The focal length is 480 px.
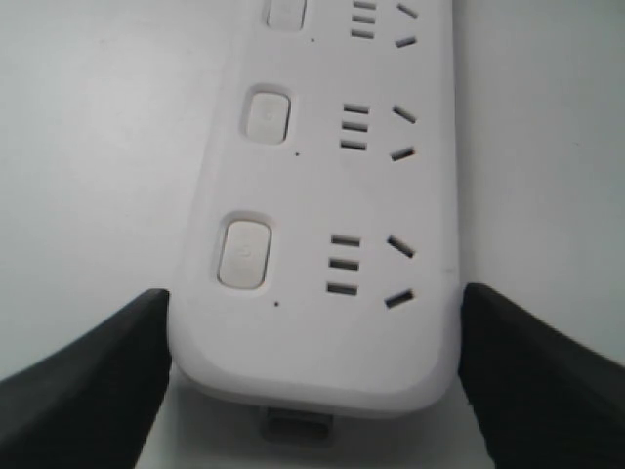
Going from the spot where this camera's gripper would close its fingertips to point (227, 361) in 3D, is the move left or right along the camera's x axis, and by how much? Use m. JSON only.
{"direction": "left", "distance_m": 0.020}

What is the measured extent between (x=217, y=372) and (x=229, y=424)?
0.107ft

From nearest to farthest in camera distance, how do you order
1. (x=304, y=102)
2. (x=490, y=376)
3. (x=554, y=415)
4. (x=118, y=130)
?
(x=554, y=415) → (x=490, y=376) → (x=304, y=102) → (x=118, y=130)

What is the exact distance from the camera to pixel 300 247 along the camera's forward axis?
11.8cm

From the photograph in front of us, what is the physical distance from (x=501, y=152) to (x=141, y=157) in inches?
4.93

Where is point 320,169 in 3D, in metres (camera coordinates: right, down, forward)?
(0.003, -0.012, 0.129)

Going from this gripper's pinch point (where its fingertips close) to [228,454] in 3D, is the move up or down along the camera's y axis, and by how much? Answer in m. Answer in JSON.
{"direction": "down", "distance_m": 0.031}

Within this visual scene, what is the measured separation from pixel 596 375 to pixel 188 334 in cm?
7.8

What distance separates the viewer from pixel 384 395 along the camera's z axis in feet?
0.346

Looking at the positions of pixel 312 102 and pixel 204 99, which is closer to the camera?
pixel 312 102

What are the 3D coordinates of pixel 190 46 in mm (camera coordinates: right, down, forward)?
(-45, -62, 181)

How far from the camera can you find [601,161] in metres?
0.175

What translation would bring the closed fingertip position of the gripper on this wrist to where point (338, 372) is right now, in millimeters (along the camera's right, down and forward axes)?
(4, 3, -13)

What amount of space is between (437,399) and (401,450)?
3.2 cm

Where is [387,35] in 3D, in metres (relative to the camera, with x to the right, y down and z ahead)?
(0.024, -0.056, 0.153)

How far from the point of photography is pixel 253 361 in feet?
0.347

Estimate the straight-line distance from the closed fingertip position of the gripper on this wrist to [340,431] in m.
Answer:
0.030

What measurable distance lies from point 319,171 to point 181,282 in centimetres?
4.6

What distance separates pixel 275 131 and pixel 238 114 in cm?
1.2

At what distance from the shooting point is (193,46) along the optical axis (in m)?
0.181

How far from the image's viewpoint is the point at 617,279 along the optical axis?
6.15 inches

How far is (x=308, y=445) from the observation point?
0.123 meters

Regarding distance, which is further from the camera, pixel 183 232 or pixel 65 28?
pixel 65 28

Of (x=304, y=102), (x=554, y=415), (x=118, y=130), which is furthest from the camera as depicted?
(x=118, y=130)

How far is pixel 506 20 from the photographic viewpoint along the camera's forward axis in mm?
201

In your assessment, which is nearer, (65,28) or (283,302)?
(283,302)

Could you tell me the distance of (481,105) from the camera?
0.182m
